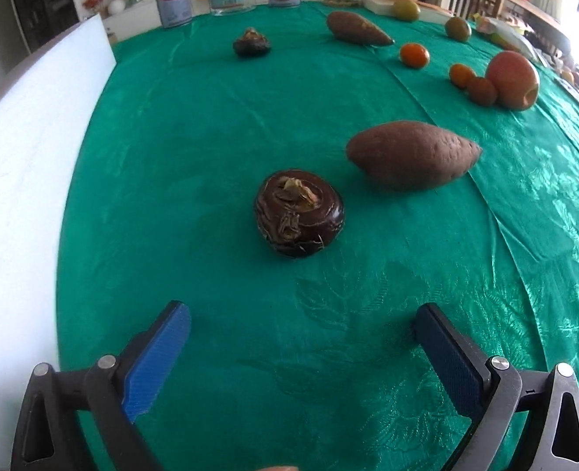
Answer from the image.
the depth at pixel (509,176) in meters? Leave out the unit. 0.149
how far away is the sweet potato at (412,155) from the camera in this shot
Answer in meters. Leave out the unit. 0.120
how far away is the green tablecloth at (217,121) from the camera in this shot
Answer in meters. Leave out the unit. 0.184
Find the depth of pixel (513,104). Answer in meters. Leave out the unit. 0.180
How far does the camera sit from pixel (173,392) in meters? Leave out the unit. 0.096
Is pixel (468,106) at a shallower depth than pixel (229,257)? Nope.
